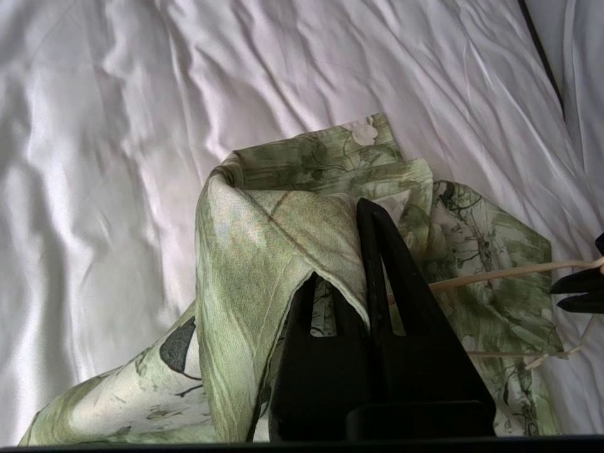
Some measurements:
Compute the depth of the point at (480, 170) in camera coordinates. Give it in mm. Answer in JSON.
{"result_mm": 469}
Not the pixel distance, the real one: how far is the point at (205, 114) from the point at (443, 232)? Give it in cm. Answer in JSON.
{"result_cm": 25.2}
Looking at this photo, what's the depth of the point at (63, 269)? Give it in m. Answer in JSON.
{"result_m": 0.270}
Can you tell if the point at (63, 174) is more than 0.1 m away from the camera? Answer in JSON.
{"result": true}
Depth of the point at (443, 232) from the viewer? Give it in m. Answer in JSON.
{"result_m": 0.407}
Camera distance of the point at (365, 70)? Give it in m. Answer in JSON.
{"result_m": 0.432}
